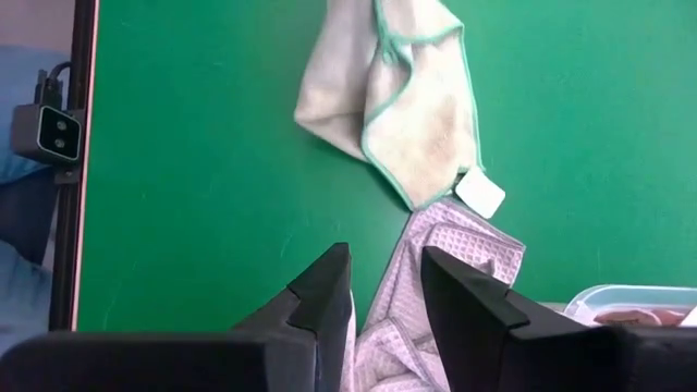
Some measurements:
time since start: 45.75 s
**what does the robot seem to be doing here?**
it looks like it's sorting or folding some cloths.

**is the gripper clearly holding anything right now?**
not clearly, its jaws are open over a cloth

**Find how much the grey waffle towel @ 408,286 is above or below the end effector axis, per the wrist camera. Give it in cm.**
down 13.7 cm

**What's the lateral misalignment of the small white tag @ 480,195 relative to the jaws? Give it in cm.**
right 11.8 cm

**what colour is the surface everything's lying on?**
green

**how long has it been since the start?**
it's been 45.75 seconds since the start.

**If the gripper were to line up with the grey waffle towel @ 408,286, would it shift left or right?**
right

